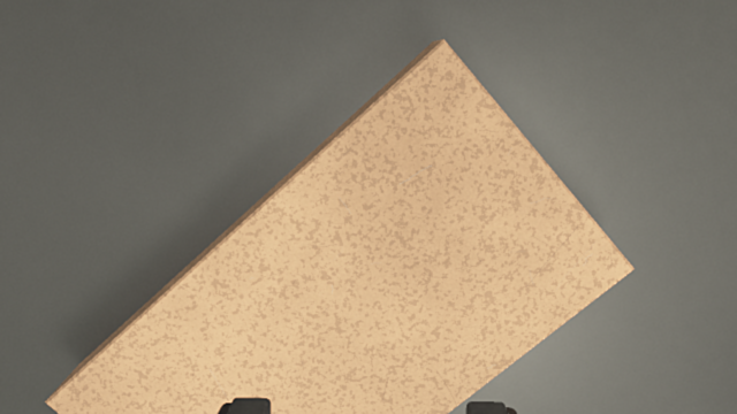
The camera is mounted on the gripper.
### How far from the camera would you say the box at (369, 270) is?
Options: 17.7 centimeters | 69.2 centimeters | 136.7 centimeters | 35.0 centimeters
17.7 centimeters

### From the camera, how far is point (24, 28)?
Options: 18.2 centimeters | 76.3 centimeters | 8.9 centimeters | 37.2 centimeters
18.2 centimeters

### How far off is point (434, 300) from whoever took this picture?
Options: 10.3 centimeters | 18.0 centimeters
18.0 centimeters

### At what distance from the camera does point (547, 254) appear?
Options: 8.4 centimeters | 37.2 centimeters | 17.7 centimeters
17.7 centimeters

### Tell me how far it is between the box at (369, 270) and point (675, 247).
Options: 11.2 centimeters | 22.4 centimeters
11.2 centimeters

